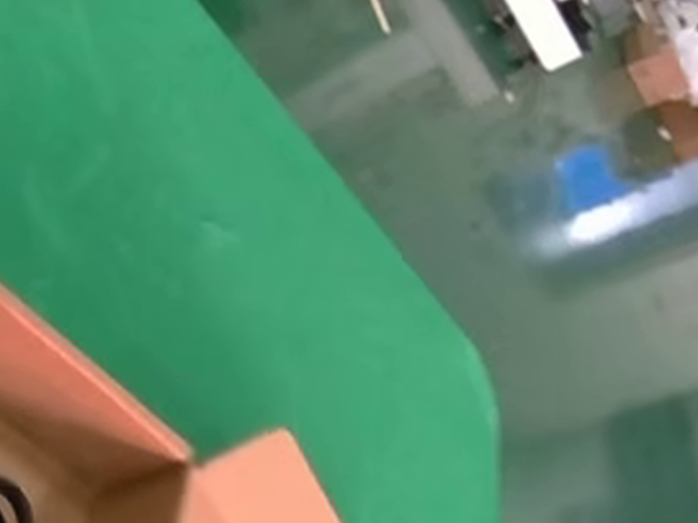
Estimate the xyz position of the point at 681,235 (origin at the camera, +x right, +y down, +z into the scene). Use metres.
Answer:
(1.471, -0.100, 4.853)

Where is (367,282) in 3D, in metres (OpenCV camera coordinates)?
(0.010, 0.015, 0.684)

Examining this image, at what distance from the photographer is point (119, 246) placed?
0.480 m

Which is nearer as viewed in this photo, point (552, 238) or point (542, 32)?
point (552, 238)

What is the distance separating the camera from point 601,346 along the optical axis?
346.8 centimetres

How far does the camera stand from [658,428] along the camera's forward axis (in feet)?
11.784

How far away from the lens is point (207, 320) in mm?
516

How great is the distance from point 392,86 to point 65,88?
8.039ft

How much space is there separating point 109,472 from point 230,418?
0.360ft

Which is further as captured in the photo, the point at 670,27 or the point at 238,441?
the point at 670,27

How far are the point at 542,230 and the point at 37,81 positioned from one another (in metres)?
3.052

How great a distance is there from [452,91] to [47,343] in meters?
2.988

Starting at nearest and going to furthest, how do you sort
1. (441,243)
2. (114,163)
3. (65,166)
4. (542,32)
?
1. (65,166)
2. (114,163)
3. (441,243)
4. (542,32)

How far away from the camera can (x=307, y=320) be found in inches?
23.62

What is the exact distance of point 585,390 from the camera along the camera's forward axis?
3.198 metres

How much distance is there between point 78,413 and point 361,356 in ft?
0.933

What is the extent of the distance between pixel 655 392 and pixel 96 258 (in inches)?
137.52

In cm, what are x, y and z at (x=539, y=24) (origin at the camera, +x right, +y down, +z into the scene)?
(63.4, -80.0, 370.5)

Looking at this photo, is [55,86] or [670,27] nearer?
[55,86]

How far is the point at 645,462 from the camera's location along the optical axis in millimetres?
3369

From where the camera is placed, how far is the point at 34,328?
1.148 feet

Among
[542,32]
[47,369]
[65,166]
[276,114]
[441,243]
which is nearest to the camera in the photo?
[47,369]

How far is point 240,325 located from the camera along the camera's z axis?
54.0cm
